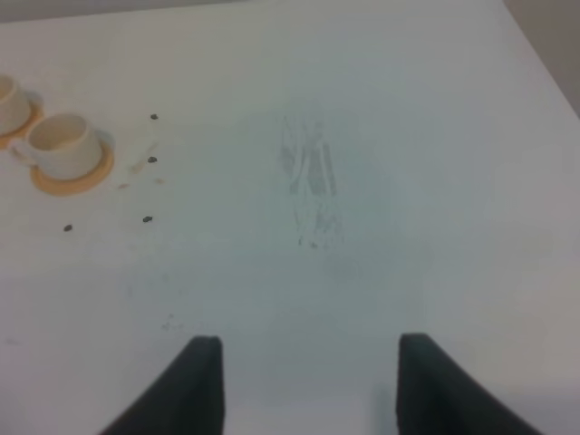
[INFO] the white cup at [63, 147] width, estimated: 5.6 cm
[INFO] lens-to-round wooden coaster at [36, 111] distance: 56.5 cm
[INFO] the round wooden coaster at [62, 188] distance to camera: 49.3 cm
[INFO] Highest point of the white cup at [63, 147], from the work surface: 4.5 cm
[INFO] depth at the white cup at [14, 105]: 52.7 cm
